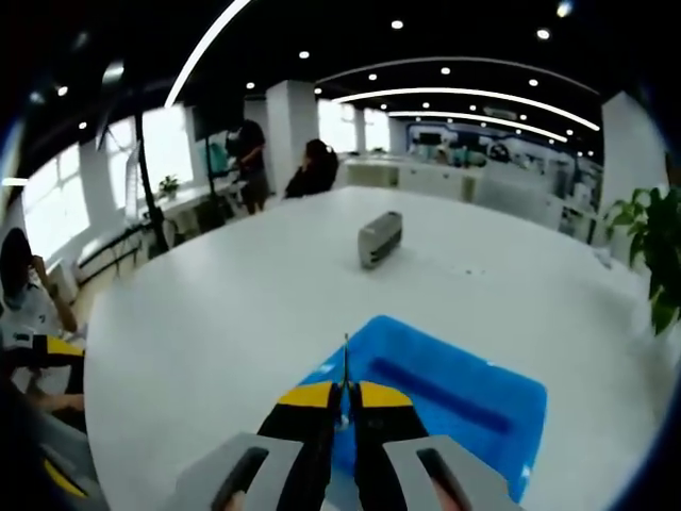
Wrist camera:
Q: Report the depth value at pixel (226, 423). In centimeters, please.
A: 15.1 cm
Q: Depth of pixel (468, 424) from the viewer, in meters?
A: 0.138 m
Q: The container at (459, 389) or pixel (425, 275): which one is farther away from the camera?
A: pixel (425, 275)
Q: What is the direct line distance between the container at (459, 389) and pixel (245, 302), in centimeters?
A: 29.3 cm
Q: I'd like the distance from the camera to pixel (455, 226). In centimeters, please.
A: 54.6 cm
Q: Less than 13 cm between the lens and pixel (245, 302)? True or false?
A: false
